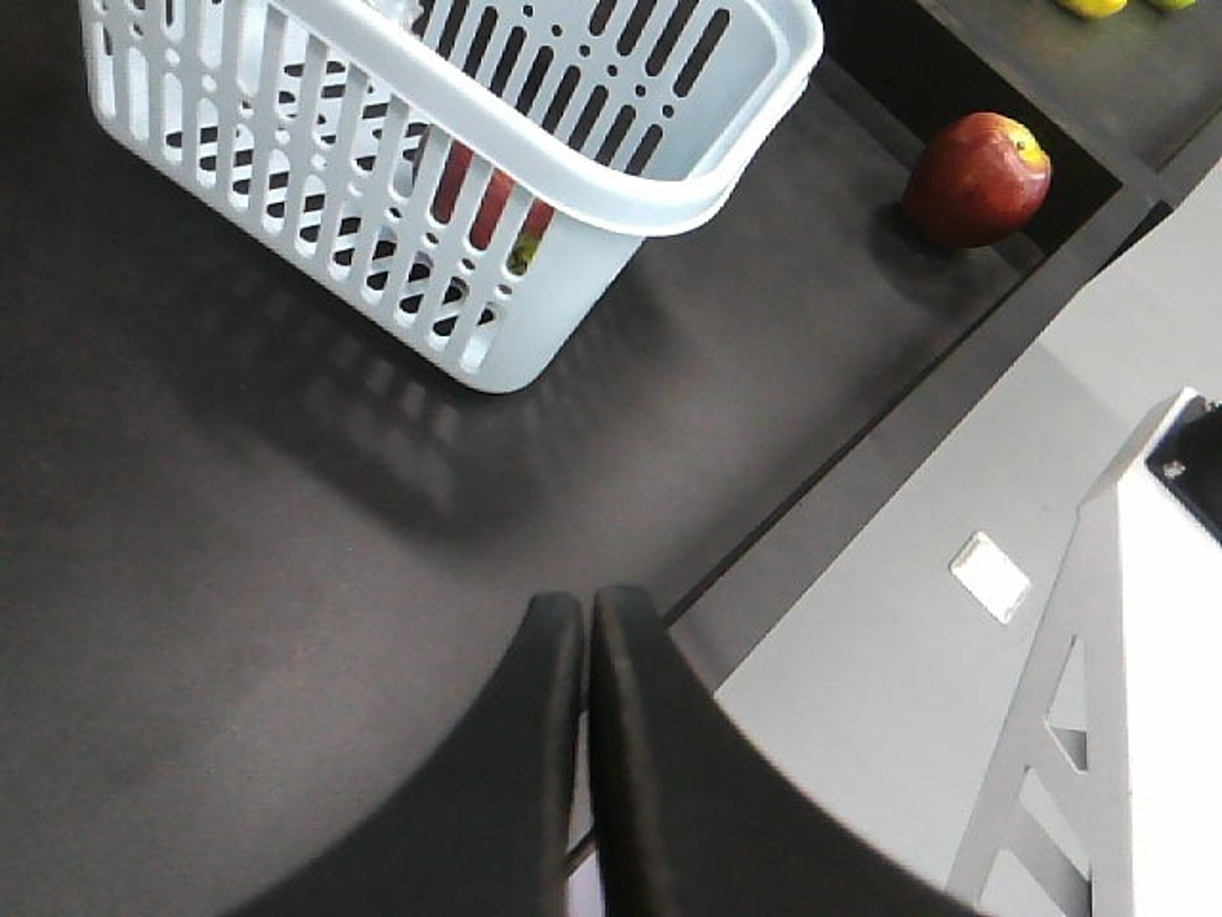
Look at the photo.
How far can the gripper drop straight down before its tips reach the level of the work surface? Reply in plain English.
The tool tip's height over the work surface is 21.4 centimeters.

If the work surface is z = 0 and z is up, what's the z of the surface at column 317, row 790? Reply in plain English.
Measured up from the work surface, the surface at column 317, row 790 is at 0.0 centimeters.

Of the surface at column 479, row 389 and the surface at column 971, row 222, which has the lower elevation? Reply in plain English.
The one that's lower is the surface at column 479, row 389.

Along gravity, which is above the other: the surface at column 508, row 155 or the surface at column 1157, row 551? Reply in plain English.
The one that's higher is the surface at column 508, row 155.

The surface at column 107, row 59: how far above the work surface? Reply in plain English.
Measured up from the work surface, the surface at column 107, row 59 is at 4.6 centimeters.

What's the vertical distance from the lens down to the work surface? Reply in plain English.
The camera is 32.1 centimeters above the work surface.

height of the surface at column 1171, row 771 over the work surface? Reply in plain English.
Relative to the work surface, the height of the surface at column 1171, row 771 is 3.6 centimeters.

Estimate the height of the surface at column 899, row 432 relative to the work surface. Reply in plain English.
Relative to the work surface, the height of the surface at column 899, row 432 is 6.5 centimeters.

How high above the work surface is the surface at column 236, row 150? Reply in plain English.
Relative to the work surface, the height of the surface at column 236, row 150 is 4.8 centimeters.

